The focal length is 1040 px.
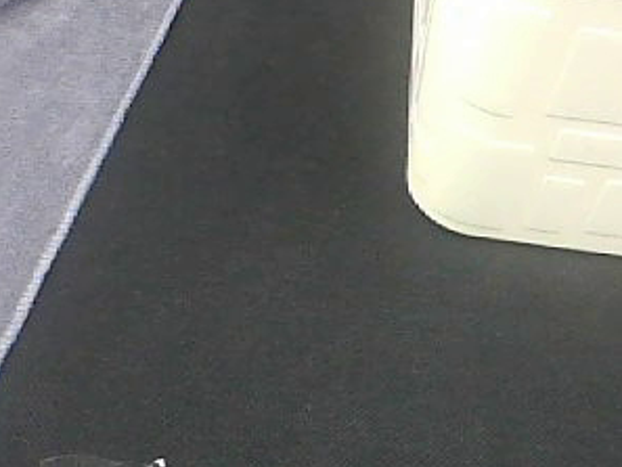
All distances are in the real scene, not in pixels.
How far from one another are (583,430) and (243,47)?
0.245 meters

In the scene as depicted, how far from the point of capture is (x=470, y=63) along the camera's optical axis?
37.1 cm

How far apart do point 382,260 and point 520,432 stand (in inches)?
3.59

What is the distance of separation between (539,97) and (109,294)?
0.176 m

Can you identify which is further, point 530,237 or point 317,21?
point 317,21

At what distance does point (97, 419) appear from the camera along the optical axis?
36.7cm

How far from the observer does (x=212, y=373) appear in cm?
38.4

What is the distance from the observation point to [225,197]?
1.457ft

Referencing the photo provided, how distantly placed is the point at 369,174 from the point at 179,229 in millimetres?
89

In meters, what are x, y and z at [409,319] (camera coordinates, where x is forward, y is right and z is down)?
(0.409, 0.039, 0.034)

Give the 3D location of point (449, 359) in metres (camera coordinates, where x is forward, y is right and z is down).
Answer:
(0.398, 0.053, 0.048)

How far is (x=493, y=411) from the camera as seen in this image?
1.258 feet

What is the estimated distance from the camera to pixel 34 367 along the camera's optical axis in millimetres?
379

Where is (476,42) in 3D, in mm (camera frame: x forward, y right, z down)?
(363, 57, -65)

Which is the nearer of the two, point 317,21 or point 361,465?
point 361,465

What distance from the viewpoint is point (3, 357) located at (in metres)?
0.380

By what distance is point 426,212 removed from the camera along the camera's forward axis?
1.460ft

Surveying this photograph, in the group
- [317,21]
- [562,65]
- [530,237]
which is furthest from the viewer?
[317,21]

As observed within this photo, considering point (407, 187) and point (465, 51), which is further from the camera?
point (407, 187)

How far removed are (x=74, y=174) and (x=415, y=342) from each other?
6.38 inches

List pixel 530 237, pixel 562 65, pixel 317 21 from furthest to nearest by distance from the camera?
pixel 317 21, pixel 530 237, pixel 562 65

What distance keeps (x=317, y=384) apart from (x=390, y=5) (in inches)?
9.32

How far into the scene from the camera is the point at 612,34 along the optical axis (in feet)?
1.137
